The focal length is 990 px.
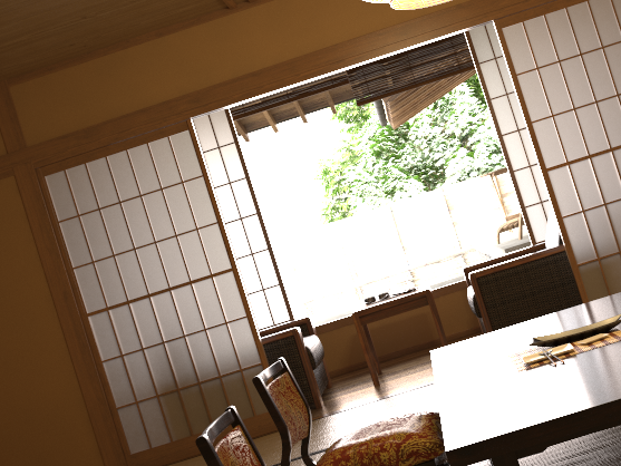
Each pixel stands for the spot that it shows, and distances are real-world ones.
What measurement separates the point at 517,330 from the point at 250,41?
2.59 meters

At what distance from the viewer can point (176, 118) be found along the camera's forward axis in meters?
5.96

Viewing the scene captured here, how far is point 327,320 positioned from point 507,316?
239 centimetres

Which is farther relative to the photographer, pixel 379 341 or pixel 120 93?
pixel 379 341

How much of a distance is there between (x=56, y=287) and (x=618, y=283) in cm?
496

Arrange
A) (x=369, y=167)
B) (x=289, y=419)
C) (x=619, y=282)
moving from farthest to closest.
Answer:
(x=369, y=167), (x=619, y=282), (x=289, y=419)

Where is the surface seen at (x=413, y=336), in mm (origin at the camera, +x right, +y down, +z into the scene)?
(783, 785, 7505)

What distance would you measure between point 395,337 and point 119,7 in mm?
3414

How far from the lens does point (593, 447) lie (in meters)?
3.43

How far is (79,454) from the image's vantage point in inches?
238

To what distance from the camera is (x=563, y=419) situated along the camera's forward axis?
2.52 m

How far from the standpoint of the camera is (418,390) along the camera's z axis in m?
5.72

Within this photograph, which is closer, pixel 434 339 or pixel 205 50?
pixel 205 50

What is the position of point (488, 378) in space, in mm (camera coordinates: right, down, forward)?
(614, 500, 3377)

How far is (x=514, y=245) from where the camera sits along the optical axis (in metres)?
8.46

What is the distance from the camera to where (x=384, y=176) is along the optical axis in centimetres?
1778

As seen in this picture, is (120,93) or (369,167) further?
(369,167)

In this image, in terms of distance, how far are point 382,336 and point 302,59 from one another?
2535mm

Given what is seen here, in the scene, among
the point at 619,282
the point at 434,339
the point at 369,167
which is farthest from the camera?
the point at 369,167

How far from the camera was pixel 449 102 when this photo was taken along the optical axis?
18618mm

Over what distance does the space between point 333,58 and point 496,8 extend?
1.00 metres

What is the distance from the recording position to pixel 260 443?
5.70 meters

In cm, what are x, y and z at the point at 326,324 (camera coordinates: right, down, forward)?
(12, 70, 756)
